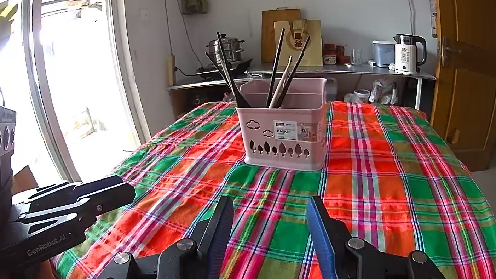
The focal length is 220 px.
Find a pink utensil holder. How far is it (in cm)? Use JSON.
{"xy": [286, 137], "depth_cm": 36.1}
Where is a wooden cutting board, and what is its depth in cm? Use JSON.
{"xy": [278, 14], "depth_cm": 147.3}
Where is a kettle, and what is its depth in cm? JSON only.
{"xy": [406, 43], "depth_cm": 97.4}
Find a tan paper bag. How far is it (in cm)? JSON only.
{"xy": [298, 30], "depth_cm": 128.0}
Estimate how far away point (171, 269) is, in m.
0.06
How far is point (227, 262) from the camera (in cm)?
22.5
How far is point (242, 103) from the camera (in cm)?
38.2
